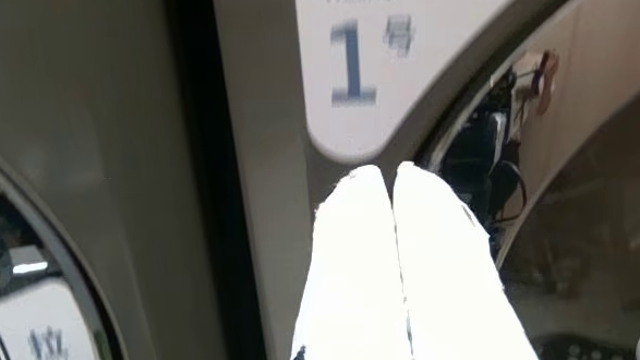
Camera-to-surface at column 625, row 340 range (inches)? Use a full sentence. The camera is separated from the surface at column 625, row 340 by 17.6 inches.
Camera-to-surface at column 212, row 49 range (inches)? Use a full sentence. The camera is separated from the surface at column 212, row 49 by 16.3 inches.
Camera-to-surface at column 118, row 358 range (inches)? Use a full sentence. The camera is separated from the surface at column 118, row 358 by 18.4 inches.
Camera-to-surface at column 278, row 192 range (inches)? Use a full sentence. The camera is separated from the surface at column 278, row 192 by 16.1 inches.
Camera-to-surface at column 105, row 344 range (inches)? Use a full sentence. The camera is separated from the surface at column 105, row 344 by 18.2 inches.
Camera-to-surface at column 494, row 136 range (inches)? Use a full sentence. The camera is separated from the surface at column 494, row 136 by 14.9 inches.
